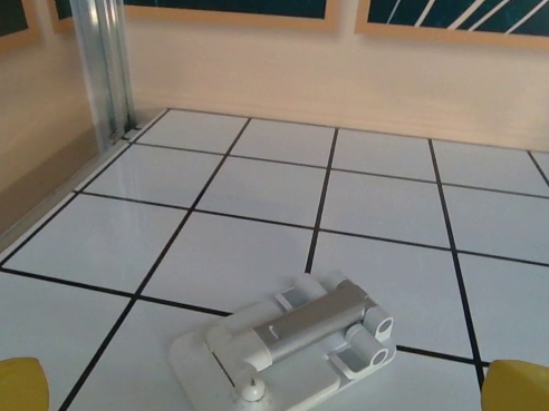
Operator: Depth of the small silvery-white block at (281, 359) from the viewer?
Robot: 20.8 centimetres
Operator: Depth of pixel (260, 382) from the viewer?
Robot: 19.7 centimetres
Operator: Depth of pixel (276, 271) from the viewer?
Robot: 29.5 centimetres
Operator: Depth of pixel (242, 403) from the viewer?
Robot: 19.6 centimetres
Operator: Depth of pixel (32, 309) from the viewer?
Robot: 25.4 centimetres
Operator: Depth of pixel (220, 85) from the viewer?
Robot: 50.4 centimetres
